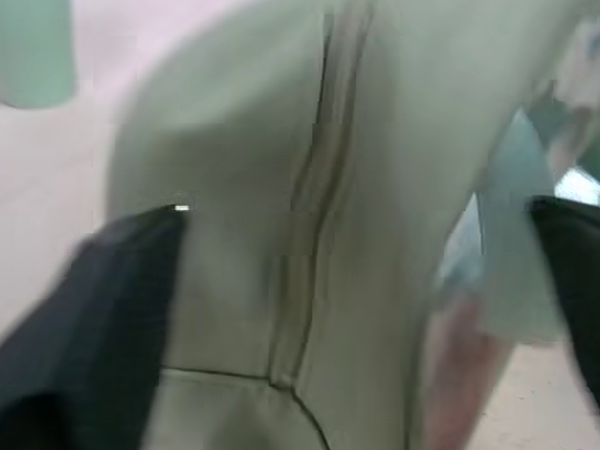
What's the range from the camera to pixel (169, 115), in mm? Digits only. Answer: 110
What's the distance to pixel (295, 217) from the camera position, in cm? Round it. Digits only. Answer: 12
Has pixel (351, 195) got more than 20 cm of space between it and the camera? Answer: No
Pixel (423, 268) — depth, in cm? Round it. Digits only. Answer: 10
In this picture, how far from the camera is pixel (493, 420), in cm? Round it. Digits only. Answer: 21
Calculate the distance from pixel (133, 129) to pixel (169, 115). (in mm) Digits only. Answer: 9
